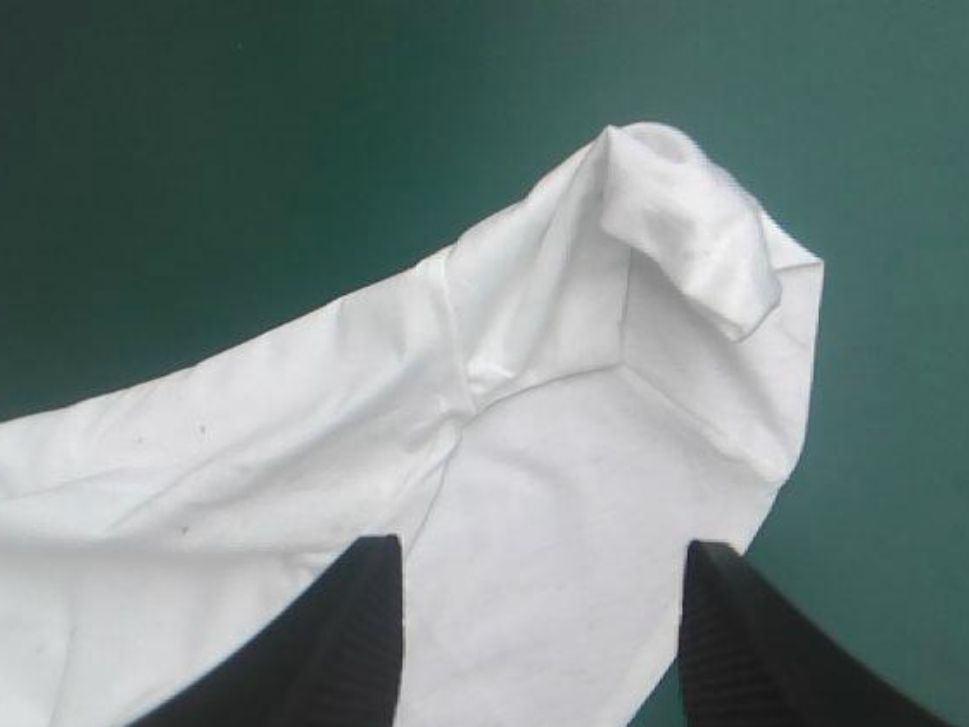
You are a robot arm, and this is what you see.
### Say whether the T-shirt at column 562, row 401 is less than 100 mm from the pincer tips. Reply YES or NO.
NO

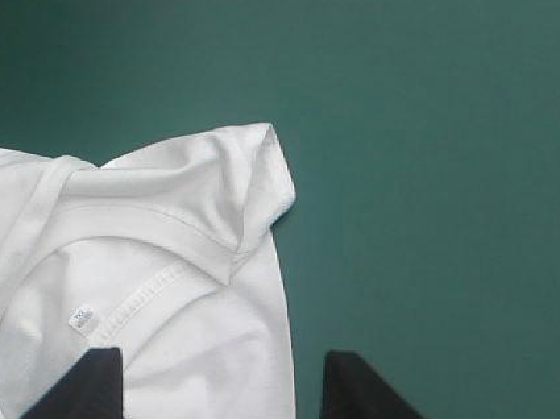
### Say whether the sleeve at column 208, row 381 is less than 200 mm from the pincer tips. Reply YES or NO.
NO

